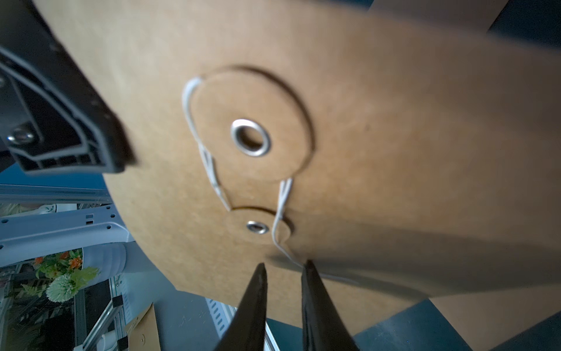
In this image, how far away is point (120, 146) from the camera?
0.232 feet

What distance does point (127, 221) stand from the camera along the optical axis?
11.2cm

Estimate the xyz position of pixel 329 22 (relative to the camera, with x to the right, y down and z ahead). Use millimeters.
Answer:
(9, -25, 37)

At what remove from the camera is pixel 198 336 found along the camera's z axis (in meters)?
0.448

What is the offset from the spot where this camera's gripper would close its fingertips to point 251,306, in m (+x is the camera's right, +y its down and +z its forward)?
(-0.011, -0.002, -0.023)

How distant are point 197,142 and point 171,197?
4.0cm

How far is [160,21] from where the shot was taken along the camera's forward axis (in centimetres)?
4.4

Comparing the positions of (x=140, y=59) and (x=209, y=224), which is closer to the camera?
(x=140, y=59)

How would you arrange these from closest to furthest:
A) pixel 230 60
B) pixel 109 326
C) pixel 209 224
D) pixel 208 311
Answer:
pixel 230 60 → pixel 209 224 → pixel 208 311 → pixel 109 326

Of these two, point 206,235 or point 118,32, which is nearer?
point 118,32

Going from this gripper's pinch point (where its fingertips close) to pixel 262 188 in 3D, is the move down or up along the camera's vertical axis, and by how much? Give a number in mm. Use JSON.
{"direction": "up", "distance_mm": 43}

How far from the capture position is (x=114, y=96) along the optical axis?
6.0cm

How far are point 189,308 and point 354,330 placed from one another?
1.579ft

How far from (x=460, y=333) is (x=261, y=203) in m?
0.308

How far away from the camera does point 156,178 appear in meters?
0.081

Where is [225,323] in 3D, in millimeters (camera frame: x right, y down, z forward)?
(-116, 311, 411)

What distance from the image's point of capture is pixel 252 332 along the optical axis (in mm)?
66

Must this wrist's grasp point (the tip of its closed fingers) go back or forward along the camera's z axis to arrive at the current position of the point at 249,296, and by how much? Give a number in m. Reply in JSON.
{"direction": "back", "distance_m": 0.017}

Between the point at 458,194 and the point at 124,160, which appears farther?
the point at 124,160

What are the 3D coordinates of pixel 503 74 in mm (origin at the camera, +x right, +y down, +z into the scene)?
(42, -15, 37)

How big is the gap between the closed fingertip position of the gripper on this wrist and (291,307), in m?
0.062

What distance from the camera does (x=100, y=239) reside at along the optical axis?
0.335m

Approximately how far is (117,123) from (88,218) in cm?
37.7

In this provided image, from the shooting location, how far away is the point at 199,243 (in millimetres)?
107

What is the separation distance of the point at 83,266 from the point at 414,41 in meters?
0.867

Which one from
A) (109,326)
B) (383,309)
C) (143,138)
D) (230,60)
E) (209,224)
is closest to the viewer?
(230,60)

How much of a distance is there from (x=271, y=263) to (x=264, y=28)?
98 mm
